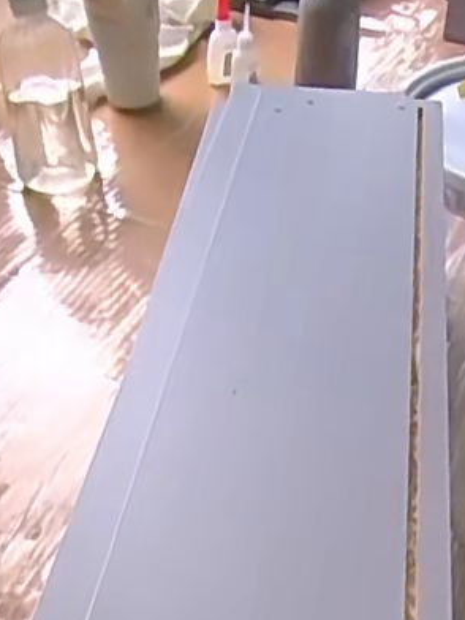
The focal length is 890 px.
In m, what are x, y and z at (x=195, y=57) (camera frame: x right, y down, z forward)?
(-0.045, -0.307, 1.080)

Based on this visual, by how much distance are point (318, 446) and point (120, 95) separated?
0.451 metres

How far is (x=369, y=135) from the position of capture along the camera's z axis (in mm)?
630

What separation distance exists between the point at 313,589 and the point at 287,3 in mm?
758

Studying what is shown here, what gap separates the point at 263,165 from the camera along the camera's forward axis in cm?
64.3

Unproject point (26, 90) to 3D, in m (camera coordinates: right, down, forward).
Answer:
(-0.181, -0.193, 0.791)

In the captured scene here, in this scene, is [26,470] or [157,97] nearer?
[26,470]

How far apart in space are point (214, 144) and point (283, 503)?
320mm

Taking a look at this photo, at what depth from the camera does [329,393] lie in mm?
748

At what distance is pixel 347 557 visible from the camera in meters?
0.768

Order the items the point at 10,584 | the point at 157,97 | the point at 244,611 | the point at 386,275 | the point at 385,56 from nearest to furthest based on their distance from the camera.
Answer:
the point at 10,584 → the point at 386,275 → the point at 244,611 → the point at 157,97 → the point at 385,56

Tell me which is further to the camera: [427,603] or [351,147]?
[351,147]

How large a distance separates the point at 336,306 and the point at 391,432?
0.129 m

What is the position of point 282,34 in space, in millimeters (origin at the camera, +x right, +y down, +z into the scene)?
(67, -370, 1185)

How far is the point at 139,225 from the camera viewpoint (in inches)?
32.30

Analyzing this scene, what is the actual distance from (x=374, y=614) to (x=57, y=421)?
0.339 meters

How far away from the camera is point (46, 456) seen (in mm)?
594

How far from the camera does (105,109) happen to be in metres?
0.969

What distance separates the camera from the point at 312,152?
63.6cm

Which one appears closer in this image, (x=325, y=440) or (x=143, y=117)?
(x=325, y=440)

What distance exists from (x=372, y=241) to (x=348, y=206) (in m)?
0.036

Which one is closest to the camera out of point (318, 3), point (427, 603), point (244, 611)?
point (427, 603)

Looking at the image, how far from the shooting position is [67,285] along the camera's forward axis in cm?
90.1
